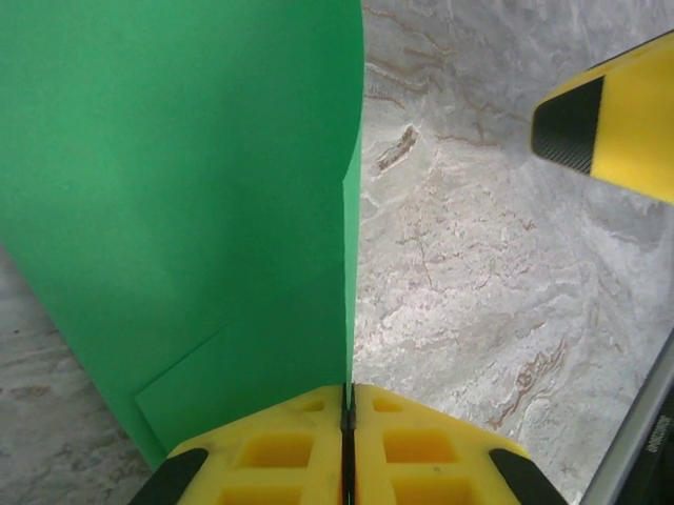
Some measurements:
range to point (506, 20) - 19 cm
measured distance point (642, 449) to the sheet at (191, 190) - 33 cm
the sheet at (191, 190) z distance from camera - 9 cm
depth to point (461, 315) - 16 cm
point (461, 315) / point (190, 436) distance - 10 cm
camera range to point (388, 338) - 13 cm
